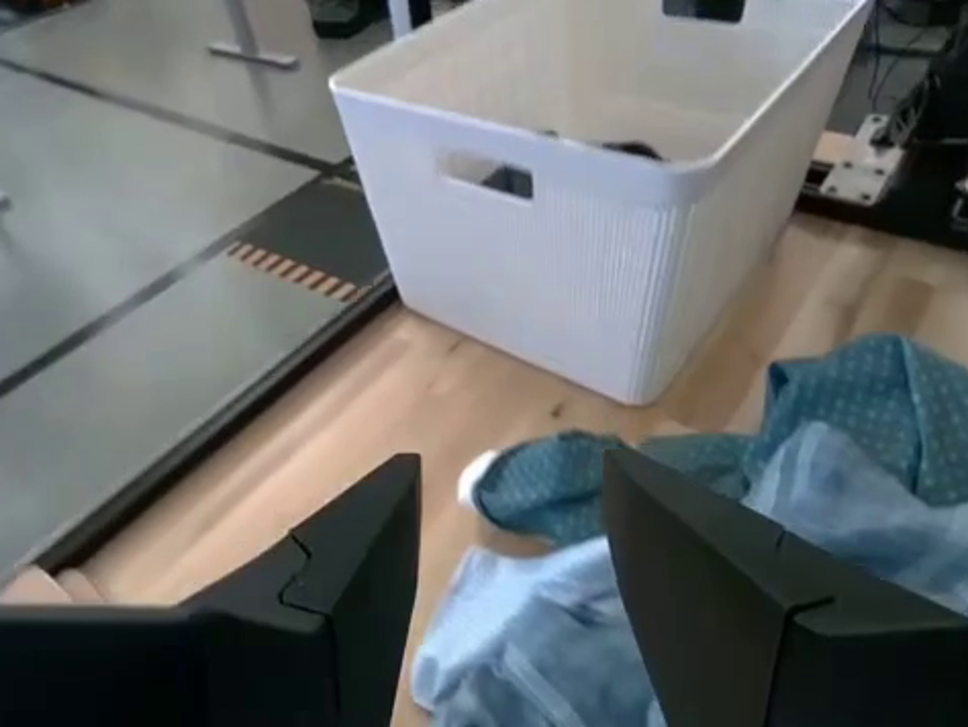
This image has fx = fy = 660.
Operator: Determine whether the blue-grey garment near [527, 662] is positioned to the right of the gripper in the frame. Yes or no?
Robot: yes
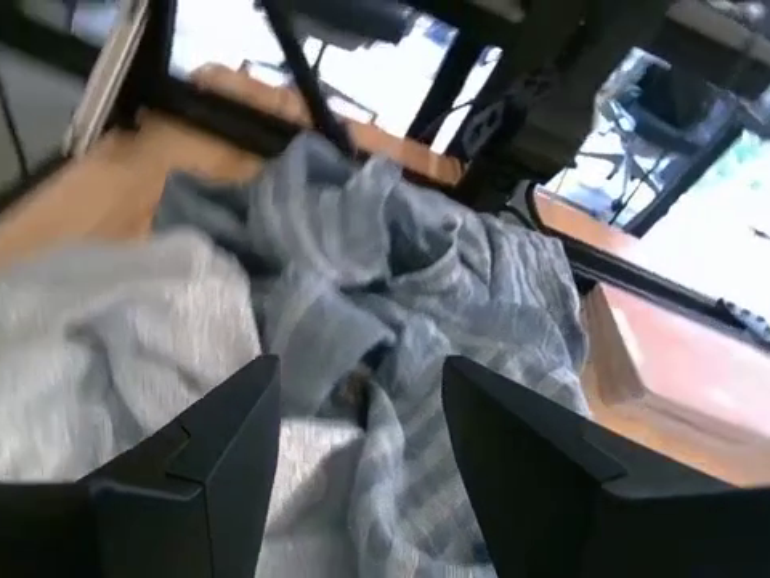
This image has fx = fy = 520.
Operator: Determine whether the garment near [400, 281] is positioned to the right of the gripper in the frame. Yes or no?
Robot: yes
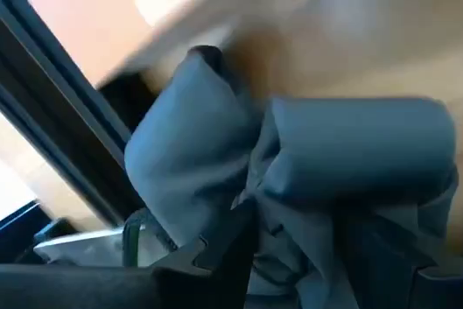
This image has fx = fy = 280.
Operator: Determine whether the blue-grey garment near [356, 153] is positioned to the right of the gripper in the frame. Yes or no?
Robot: yes
